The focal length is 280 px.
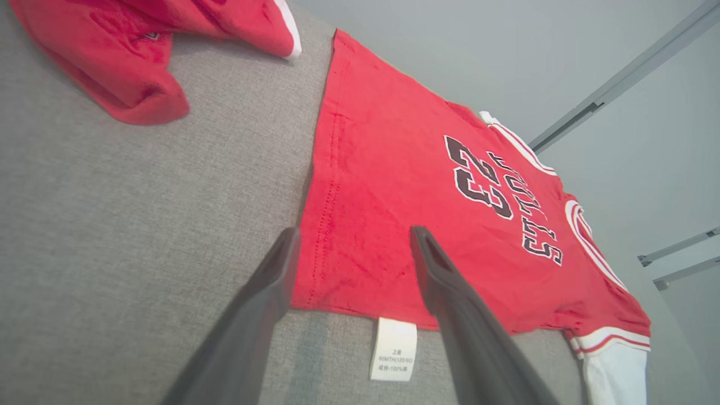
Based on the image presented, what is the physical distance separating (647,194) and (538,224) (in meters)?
1.050

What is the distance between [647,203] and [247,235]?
1402 millimetres

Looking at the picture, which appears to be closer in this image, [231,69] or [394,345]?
[394,345]

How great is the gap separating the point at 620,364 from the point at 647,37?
76.8cm

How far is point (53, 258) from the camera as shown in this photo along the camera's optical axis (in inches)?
3.87

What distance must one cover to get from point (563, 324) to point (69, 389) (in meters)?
0.309

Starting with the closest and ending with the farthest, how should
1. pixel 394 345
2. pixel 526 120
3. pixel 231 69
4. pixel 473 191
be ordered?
pixel 394 345 → pixel 231 69 → pixel 473 191 → pixel 526 120

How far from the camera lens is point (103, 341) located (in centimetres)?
9.7

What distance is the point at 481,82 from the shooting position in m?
0.698

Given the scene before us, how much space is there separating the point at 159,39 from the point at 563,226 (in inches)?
17.13

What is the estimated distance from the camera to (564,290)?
0.242 m

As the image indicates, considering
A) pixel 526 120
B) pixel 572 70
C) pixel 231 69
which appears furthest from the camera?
pixel 526 120

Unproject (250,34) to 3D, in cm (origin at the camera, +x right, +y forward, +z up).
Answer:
(-7.7, 18.9, 12.6)

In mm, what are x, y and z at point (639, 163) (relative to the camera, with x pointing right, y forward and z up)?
(891, 845, 166)

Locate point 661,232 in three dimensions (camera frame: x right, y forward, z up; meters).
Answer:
(1.266, 1.101, -0.071)

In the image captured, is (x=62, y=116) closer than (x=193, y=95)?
Yes

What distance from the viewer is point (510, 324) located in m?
0.194

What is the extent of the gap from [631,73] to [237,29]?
926 mm

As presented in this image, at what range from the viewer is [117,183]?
120 millimetres

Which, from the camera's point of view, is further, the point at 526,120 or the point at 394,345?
the point at 526,120

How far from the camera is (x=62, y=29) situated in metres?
0.115

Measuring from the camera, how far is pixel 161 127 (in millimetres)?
141

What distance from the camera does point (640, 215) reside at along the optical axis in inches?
40.58
